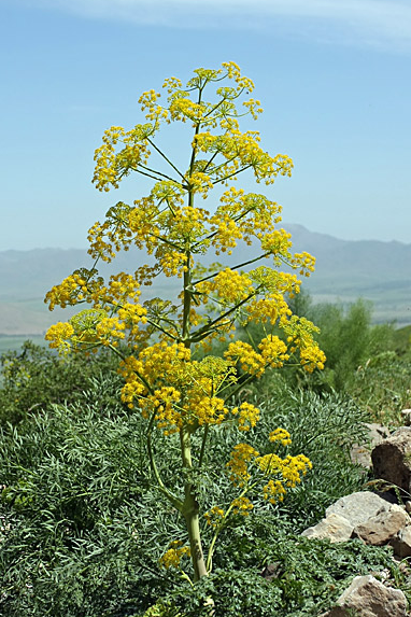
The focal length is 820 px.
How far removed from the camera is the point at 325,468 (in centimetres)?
544

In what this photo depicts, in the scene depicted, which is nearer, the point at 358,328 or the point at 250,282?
the point at 250,282

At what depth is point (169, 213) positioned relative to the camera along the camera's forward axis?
407 centimetres

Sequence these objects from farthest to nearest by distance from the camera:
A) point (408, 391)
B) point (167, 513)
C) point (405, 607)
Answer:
1. point (408, 391)
2. point (167, 513)
3. point (405, 607)

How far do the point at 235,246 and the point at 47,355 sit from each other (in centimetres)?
695

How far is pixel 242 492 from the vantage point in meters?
4.53

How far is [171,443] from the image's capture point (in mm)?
5337

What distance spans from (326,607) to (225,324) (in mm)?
1497

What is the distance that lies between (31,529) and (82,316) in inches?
57.9

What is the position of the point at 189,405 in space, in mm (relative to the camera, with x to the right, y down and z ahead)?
(-74, 457, 3856)

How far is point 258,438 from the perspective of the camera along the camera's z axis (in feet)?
18.1

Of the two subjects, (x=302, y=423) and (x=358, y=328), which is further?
(x=358, y=328)

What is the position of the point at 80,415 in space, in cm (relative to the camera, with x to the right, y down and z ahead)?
(-98, 84, 639)

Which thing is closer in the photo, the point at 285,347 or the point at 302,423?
the point at 285,347

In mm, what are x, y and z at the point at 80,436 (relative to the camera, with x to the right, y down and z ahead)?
(-817, 834, 5290)

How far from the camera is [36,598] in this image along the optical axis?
416 cm

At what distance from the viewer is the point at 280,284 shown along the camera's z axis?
400cm

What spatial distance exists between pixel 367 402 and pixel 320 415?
1896mm

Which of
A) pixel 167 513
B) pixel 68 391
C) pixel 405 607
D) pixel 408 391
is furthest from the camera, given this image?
pixel 68 391

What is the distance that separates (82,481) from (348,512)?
5.36 feet

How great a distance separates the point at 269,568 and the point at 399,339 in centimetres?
1328

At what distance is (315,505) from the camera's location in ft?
17.1

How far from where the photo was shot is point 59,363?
10.0m
